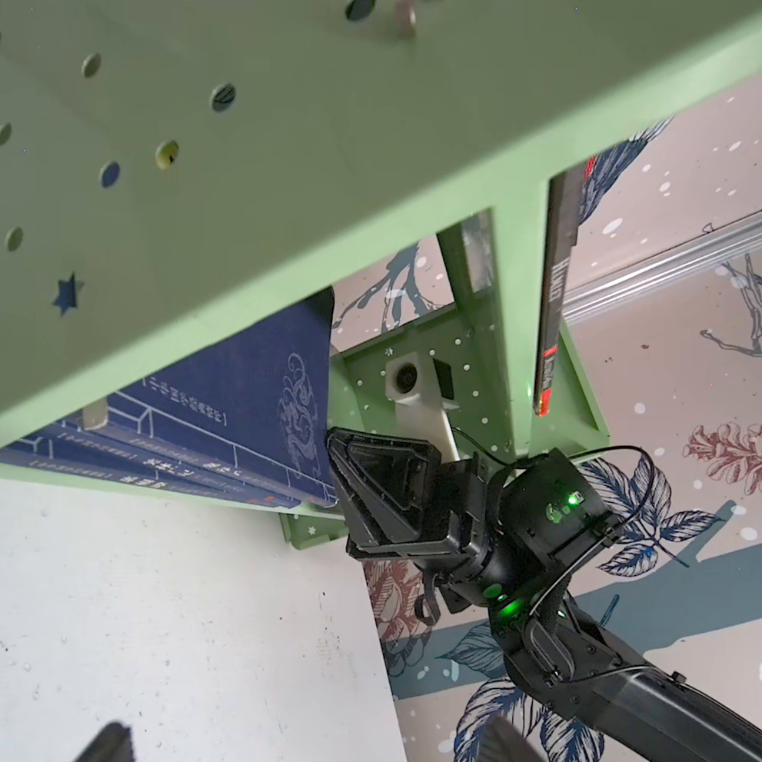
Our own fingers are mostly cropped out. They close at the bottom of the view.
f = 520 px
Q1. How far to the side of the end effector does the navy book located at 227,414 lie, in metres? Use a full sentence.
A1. The sideways correction needed to align the end effector with the navy book located at 227,414 is 0.030 m to the left.

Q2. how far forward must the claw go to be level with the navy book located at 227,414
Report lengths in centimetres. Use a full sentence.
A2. Along where the gripper points, the separation between its tips and the navy book located at 227,414 is 14.0 cm.

